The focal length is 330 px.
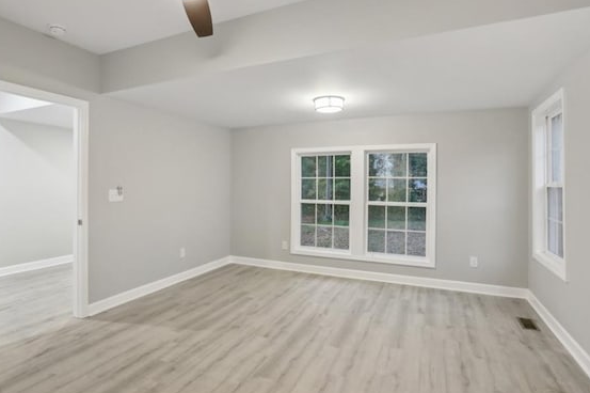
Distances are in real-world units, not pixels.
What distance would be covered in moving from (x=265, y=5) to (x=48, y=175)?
4.99 metres

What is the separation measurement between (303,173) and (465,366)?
3478mm

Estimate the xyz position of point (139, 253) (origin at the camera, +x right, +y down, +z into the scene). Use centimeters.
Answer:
(-192, 70, 395)

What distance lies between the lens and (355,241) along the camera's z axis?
4882mm

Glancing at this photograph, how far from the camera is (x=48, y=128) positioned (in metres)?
5.34

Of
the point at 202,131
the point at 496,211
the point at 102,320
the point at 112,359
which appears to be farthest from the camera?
the point at 202,131

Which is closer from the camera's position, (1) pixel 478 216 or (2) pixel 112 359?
(2) pixel 112 359

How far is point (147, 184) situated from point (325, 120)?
269 cm

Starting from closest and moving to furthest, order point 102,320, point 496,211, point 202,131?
point 102,320 → point 496,211 → point 202,131

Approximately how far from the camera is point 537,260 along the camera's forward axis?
3682 mm

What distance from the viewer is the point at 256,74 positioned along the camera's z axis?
2.86 m

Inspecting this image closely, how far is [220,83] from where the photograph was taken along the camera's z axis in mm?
3111

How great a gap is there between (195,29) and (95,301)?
2.98m

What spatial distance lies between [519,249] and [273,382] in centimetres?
347

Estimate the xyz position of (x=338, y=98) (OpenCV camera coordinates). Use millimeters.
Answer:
(479, -1082, 3625)

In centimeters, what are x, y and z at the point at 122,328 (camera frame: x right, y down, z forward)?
(-164, 125, 304)

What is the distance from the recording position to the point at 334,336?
9.78ft

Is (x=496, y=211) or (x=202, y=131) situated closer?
(x=496, y=211)

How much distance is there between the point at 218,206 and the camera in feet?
17.7

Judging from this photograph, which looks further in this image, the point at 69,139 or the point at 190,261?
the point at 69,139

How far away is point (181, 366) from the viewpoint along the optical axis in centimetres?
242

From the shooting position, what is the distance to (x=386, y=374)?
2.41 metres

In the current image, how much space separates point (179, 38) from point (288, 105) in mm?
1481
